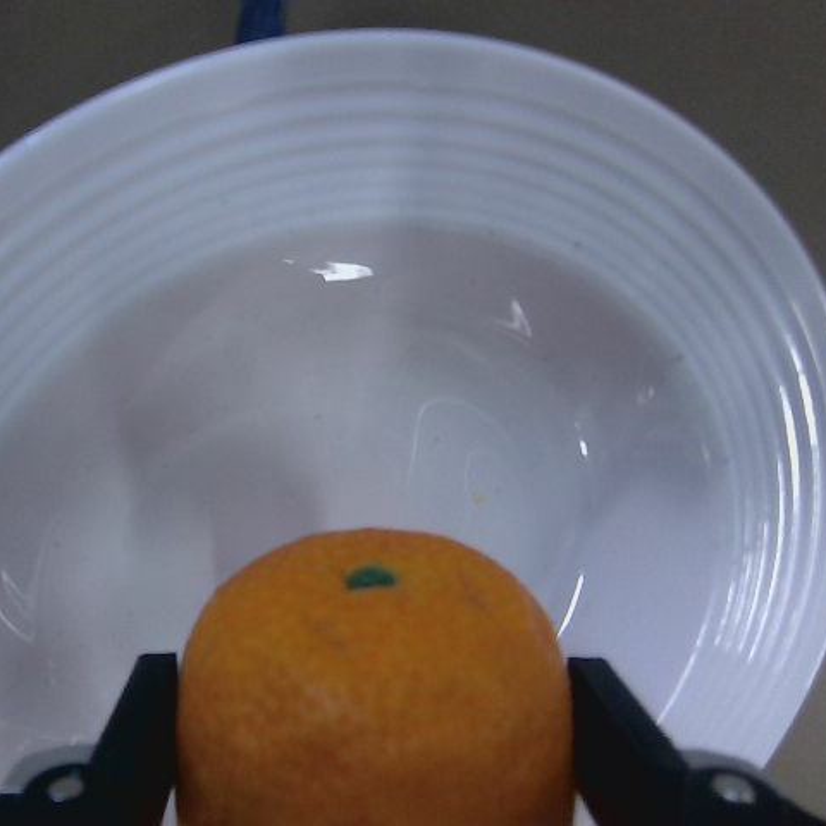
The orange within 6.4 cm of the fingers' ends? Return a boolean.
True
